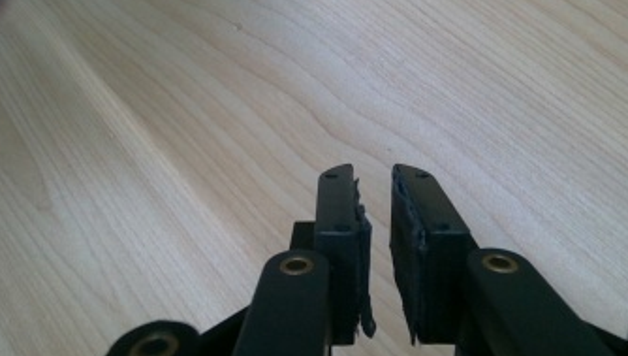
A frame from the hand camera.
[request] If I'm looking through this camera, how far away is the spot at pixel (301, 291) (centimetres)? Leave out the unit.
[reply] 6.4
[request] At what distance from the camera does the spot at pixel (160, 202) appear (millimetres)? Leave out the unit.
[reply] 170
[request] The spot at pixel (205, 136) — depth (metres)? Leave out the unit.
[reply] 0.176
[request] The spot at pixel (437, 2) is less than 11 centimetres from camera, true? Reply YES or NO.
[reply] NO.
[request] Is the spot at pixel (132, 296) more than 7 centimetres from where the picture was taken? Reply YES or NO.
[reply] YES.
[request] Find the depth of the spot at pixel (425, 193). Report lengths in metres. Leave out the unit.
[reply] 0.087
